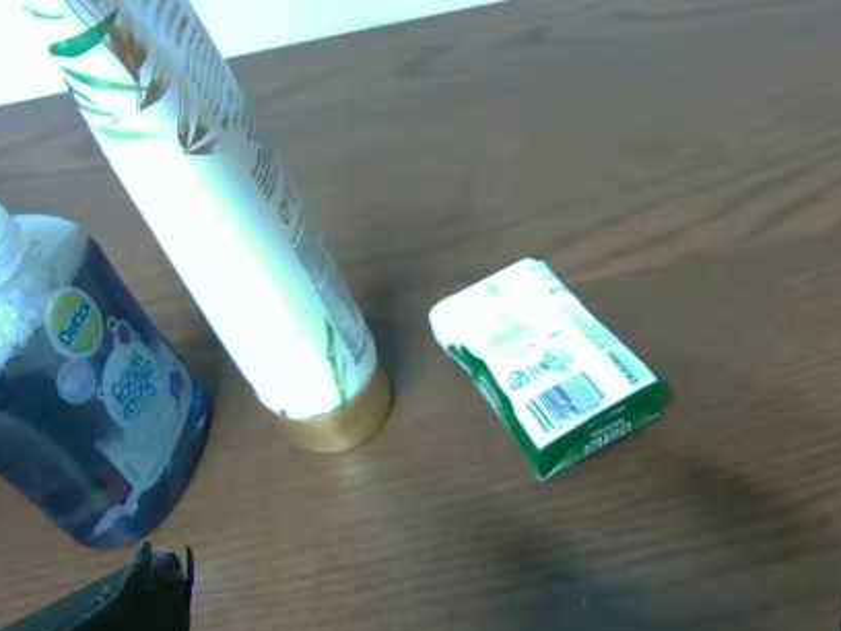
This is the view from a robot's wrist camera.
Q: The bottle near <21, 359> would linger in the frame longest under a pan in which direction, right or left?
a: left
b: right
A: a
Q: For a viewer looking at a mirror reflection of this photo, which item sits on the right-hand side, the gold cap near <334, 432> or the bottle near <21, 359>?
a: the bottle
b: the gold cap
A: a
Q: Seen from the wrist camera, should the robot steer its gripper left or right to retreat from the gold cap near <334, 432>?
a: left
b: right
A: b
